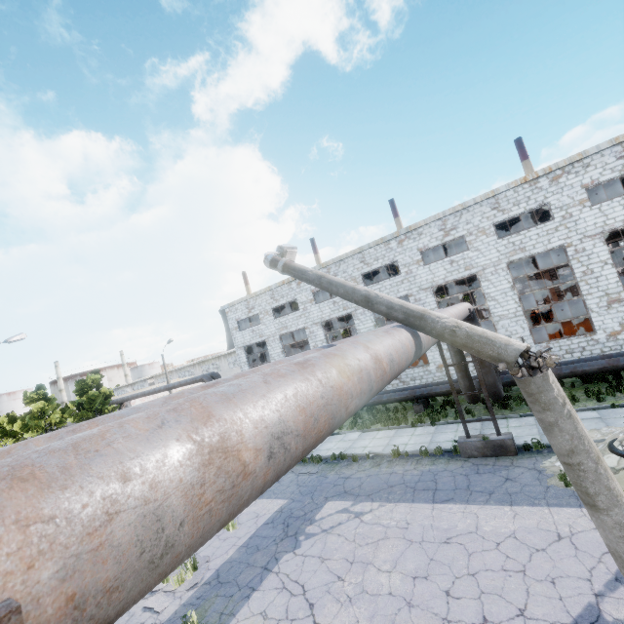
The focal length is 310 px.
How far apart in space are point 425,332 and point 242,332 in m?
27.3

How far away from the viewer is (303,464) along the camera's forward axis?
1485 centimetres

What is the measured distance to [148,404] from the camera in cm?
217

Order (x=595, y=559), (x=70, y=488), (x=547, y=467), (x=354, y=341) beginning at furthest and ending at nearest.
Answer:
(x=547, y=467)
(x=595, y=559)
(x=354, y=341)
(x=70, y=488)

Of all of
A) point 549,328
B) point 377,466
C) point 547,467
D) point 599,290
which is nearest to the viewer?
point 547,467

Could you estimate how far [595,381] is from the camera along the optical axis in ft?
44.0

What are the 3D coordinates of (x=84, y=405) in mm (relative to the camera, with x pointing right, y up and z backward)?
(-24148, -9876, -33094)

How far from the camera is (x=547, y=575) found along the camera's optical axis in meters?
5.96

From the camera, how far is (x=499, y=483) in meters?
9.23

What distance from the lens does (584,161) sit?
661 inches

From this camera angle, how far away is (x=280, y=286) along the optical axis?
27516mm

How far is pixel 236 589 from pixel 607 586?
7.84 m

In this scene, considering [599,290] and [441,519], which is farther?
[599,290]

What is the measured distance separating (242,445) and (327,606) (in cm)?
786

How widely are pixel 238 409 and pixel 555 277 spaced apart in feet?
132

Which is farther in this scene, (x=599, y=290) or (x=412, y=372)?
(x=412, y=372)

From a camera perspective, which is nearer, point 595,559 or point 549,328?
point 595,559

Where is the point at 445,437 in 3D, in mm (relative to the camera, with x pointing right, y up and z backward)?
(5765, -5427, -13516)

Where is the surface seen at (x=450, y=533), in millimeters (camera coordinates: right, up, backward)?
(3453, -5513, -7754)

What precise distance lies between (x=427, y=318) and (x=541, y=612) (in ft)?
18.8

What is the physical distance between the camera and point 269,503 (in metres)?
12.0

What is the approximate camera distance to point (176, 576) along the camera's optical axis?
870 cm

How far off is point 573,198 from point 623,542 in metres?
19.8
